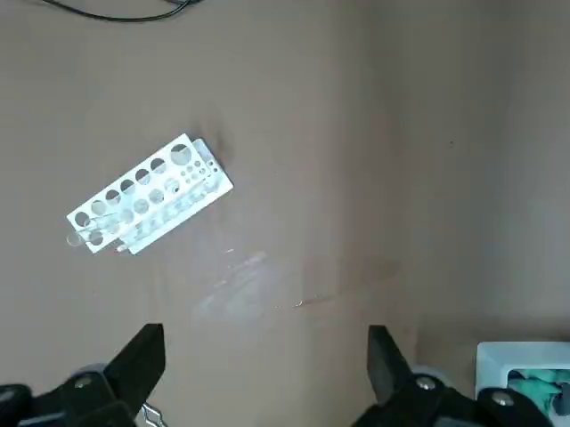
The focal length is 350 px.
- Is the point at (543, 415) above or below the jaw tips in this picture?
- below
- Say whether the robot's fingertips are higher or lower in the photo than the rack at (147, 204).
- lower
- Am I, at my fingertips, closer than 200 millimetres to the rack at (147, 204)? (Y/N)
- N
